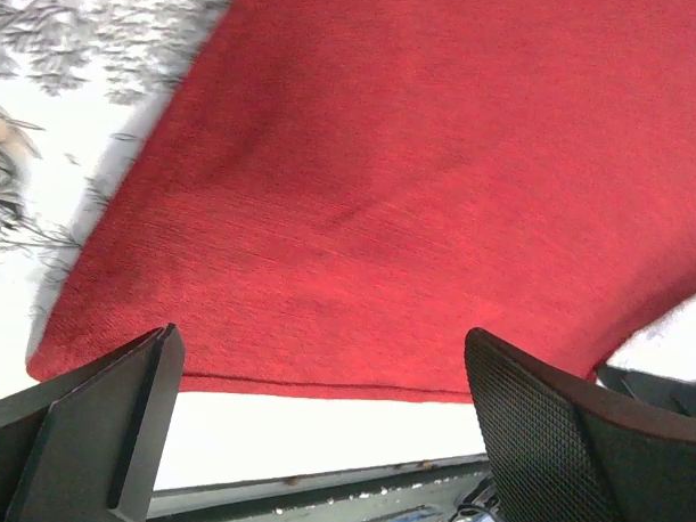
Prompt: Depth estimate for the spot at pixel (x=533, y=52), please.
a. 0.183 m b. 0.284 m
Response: a. 0.183 m

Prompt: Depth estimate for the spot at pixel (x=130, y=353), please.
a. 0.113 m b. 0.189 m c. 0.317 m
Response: a. 0.113 m

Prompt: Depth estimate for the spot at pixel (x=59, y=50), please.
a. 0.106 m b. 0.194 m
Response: a. 0.106 m

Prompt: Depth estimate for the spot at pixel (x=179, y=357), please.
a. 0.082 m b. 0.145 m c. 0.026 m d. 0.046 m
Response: b. 0.145 m

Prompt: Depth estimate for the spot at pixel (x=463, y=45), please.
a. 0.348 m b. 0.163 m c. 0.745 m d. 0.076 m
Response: b. 0.163 m

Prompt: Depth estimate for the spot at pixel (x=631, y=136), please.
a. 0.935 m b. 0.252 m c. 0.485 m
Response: b. 0.252 m

